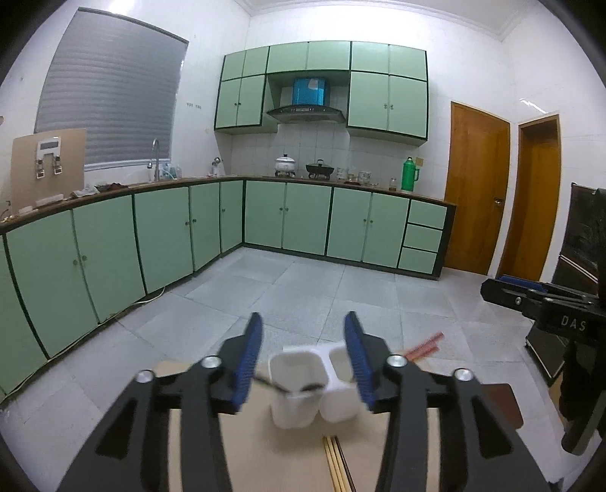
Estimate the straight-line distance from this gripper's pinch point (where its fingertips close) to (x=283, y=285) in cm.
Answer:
169.3

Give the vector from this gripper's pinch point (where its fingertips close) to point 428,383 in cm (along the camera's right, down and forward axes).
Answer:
(4.3, 0.8, -6.8)

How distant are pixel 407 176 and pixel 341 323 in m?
1.458

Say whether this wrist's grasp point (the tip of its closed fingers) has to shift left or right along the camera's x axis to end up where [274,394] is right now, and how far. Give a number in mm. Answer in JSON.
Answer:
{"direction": "left", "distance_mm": 33}

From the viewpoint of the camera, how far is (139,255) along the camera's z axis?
1.229 meters

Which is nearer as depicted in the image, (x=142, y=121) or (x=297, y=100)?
(x=142, y=121)

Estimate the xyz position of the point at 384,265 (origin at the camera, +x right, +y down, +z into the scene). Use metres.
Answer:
(0.805, 0.074, 2.184)

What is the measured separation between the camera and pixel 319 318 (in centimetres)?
143.8

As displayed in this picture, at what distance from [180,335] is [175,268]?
629mm

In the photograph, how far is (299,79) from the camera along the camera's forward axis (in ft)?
6.559

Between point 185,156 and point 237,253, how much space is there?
119.1 cm

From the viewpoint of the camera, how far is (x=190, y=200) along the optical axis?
1582mm

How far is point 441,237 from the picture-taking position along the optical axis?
1914 mm

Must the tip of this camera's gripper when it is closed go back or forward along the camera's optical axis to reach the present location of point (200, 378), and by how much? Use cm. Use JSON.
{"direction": "back", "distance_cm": 6.3}

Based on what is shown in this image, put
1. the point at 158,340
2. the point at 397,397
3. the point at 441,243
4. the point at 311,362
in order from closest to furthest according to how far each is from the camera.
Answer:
1. the point at 397,397
2. the point at 311,362
3. the point at 158,340
4. the point at 441,243

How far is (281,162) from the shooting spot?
2.341 metres

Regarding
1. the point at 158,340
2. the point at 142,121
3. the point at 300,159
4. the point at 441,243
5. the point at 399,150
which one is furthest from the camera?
the point at 300,159

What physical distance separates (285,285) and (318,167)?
125.6 centimetres

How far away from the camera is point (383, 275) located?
213.3 centimetres

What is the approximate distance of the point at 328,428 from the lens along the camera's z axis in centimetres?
29.0

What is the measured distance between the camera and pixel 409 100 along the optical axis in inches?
65.40

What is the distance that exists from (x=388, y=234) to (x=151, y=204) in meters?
1.971

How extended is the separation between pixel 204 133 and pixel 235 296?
1913mm

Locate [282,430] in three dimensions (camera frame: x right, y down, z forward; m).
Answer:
(-0.031, 0.265, 0.281)

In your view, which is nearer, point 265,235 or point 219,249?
point 219,249

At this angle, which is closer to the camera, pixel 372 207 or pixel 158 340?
pixel 158 340

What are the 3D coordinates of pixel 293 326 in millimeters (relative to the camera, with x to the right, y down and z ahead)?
(-57, 409, 1330)
